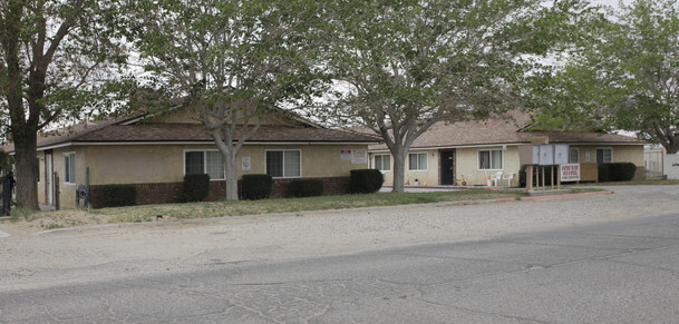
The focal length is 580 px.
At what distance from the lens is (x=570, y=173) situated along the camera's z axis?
27.5 m

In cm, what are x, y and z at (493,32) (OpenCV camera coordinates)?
(558, -469, 2097)

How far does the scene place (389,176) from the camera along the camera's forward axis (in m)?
40.6

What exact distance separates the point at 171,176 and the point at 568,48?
16.1 meters

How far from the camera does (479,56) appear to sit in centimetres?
2080

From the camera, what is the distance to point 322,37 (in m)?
19.4

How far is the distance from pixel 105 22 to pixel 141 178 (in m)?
6.24

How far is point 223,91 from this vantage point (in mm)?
19191

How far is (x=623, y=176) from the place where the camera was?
36523 mm

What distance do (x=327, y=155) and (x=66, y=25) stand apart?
1224cm

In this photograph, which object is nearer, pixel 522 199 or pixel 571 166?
pixel 522 199

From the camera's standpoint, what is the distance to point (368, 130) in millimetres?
37696

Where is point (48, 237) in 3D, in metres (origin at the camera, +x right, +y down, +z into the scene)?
(-6.37, 1.66, 12.75)

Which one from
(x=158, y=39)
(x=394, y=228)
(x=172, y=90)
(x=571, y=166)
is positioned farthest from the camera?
(x=571, y=166)

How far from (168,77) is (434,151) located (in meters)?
20.9

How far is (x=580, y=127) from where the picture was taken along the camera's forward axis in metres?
34.4

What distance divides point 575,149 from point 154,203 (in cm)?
2593

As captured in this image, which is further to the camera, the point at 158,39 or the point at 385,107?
the point at 385,107

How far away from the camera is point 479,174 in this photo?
34378 millimetres

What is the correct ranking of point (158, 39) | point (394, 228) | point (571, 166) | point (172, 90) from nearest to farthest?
1. point (394, 228)
2. point (158, 39)
3. point (172, 90)
4. point (571, 166)

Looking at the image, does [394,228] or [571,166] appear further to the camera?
[571,166]

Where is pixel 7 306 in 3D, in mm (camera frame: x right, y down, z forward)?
(-3742, 1632, 6572)

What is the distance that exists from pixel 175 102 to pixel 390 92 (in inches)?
299
